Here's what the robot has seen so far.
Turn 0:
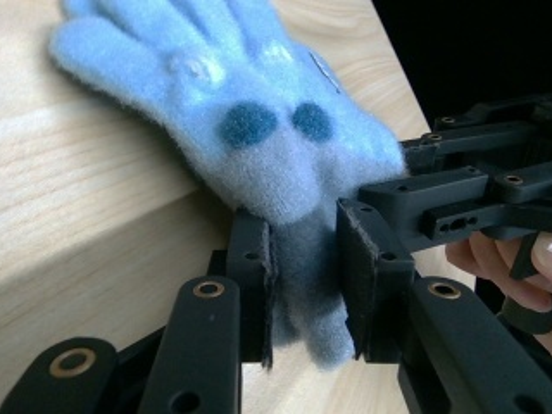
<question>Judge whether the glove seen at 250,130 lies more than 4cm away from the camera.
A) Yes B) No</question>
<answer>A</answer>
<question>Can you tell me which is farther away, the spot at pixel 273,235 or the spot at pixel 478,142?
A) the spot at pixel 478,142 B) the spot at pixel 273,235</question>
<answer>A</answer>
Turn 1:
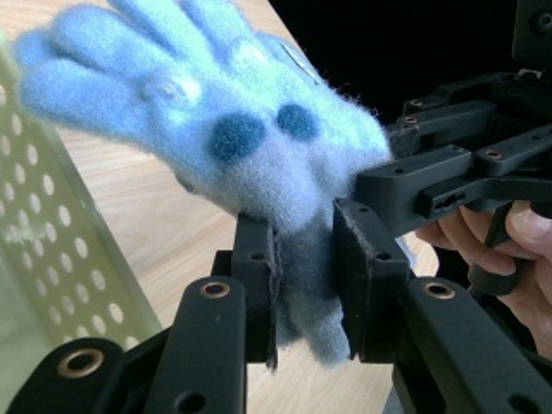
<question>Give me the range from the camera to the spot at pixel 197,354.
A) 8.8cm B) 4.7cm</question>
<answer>B</answer>
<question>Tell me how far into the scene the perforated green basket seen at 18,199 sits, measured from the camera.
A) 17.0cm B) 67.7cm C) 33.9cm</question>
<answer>A</answer>
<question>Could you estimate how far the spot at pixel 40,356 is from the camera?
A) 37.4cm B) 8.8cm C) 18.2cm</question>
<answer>C</answer>
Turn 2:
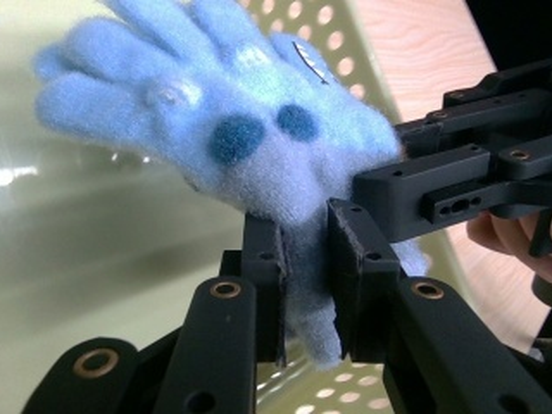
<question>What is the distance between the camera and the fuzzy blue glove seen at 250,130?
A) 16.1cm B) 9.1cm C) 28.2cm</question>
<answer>B</answer>
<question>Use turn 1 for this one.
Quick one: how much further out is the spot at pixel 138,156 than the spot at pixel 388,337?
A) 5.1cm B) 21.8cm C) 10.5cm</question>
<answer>B</answer>
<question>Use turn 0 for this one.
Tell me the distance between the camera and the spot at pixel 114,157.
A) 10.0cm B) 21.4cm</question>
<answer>A</answer>
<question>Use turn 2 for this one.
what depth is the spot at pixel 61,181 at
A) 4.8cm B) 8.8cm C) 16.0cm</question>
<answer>C</answer>
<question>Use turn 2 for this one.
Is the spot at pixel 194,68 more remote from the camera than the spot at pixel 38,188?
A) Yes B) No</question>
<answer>B</answer>
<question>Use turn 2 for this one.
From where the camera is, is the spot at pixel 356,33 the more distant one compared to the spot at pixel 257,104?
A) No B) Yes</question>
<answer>B</answer>
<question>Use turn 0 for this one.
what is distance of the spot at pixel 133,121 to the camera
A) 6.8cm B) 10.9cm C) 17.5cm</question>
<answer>B</answer>
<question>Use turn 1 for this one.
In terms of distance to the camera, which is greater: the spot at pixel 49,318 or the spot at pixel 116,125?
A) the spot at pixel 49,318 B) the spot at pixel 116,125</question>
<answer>A</answer>
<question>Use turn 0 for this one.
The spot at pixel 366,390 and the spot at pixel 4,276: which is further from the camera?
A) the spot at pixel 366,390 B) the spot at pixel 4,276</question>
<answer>A</answer>
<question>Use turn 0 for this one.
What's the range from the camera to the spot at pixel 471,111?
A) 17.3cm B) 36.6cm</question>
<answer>A</answer>
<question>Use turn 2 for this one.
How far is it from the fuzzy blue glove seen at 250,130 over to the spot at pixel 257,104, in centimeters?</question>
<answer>1.1cm.</answer>
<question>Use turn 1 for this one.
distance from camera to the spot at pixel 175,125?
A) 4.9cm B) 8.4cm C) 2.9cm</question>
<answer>B</answer>
